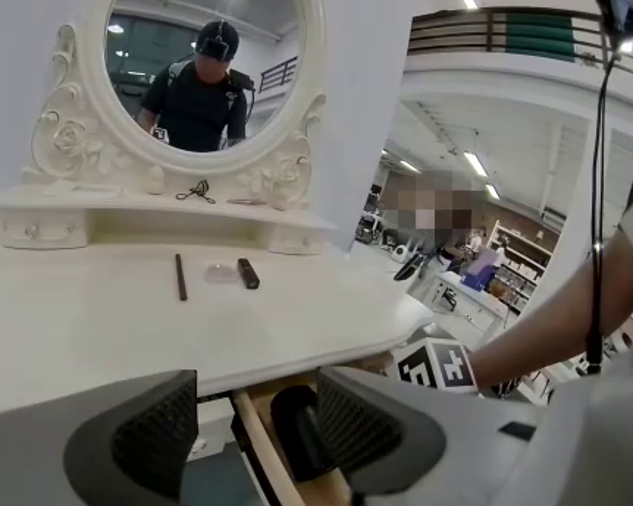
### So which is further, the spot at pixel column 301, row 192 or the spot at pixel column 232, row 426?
spot at pixel column 301, row 192

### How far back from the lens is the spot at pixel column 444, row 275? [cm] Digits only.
253.0

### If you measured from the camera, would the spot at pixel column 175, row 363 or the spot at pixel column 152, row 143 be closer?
spot at pixel column 175, row 363

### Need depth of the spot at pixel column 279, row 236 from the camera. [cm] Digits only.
51.7

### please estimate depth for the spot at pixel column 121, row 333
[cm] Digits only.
16.5

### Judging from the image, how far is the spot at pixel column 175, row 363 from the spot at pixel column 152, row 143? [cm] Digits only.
42.7

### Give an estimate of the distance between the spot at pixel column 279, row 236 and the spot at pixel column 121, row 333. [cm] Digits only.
39.0

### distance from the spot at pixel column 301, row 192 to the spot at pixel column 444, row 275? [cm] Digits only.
247.1

